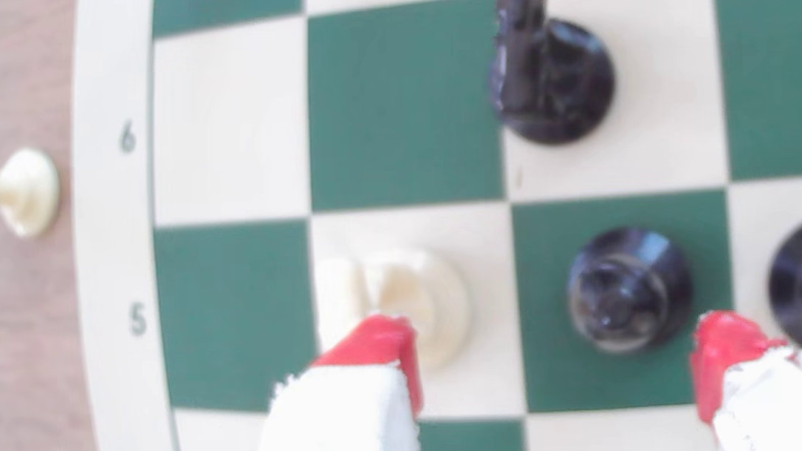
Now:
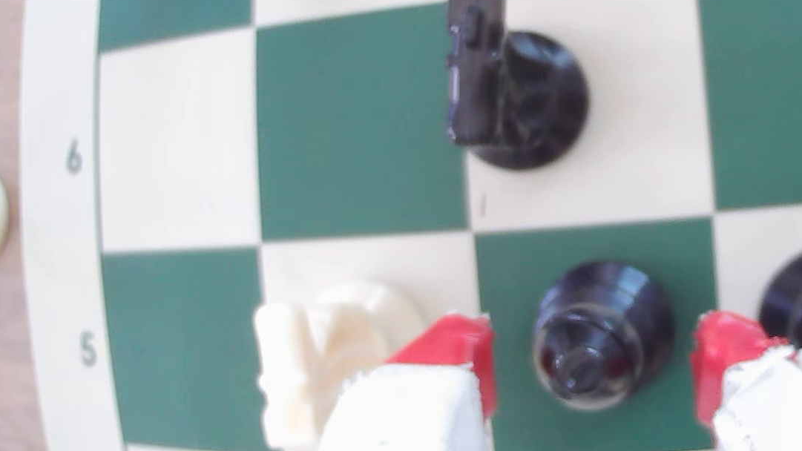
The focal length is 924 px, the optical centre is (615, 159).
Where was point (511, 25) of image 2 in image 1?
[550, 11]
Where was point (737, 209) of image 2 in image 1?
[750, 181]
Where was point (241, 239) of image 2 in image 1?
[291, 211]
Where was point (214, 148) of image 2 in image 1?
[266, 127]
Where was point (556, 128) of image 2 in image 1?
[586, 107]
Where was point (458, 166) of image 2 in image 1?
[496, 143]
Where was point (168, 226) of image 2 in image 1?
[220, 200]
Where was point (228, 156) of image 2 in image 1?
[280, 134]
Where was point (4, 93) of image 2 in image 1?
[56, 77]
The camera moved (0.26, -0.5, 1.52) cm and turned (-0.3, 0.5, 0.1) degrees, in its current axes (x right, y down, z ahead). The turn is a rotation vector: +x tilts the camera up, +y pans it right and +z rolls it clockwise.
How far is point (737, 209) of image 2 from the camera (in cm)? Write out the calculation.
In image 1: (750, 181)
Lens distortion: small
With the camera's turn undone = (750, 181) rotated by (0.3, -0.5, -0.1) degrees = (742, 176)
Parallax in y = 176 - 209 = -33 px
Pixels from centre = 176 - 159 = 17 px
Depth = (focal length * move down - pixels from centre * move ahead) / parallax = (924 * (-0.5) - 17 * 1.52) / (-33) = (-462 - 25.84) / (-33) = -487.84 / (-33) = 14.8 cm
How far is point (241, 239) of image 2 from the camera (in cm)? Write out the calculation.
In image 1: (291, 211)
Lens distortion: too large to triangulate
Estimated depth ≈ 14.4 cm
